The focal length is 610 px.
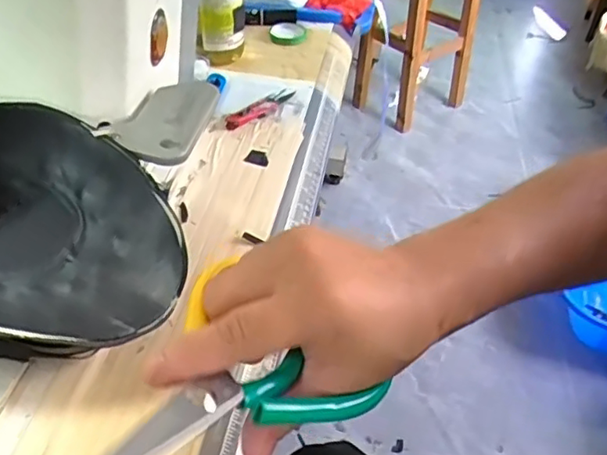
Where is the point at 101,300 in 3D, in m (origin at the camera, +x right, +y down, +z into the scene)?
(-0.125, 0.045, 0.376)

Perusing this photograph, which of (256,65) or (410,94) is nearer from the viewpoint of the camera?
(256,65)

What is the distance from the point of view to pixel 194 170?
57.3 cm

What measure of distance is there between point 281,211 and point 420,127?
5.449ft

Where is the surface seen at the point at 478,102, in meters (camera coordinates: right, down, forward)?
(0.635, -0.456, 2.190)

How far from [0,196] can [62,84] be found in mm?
100

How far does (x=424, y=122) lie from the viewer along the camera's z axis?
210.8cm

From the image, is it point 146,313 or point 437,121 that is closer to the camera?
point 146,313

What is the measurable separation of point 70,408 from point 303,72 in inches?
18.55

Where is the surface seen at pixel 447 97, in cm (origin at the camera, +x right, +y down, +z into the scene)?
(56.7, -51.5, 238.3)

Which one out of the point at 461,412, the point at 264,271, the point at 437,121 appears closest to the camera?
the point at 264,271

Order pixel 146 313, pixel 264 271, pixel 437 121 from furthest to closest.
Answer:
pixel 437 121
pixel 146 313
pixel 264 271

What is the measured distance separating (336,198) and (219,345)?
153.3 cm

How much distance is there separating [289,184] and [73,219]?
0.209 meters

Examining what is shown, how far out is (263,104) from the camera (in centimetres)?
66.0

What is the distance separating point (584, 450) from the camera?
3.968ft

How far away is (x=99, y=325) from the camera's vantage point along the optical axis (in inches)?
14.37

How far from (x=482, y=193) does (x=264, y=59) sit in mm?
1383

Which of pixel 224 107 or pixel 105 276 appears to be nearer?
pixel 105 276

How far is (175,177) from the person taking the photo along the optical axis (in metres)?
0.559

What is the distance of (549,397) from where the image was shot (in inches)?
47.25

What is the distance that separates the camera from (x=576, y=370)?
1202mm

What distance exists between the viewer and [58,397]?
15.08 inches
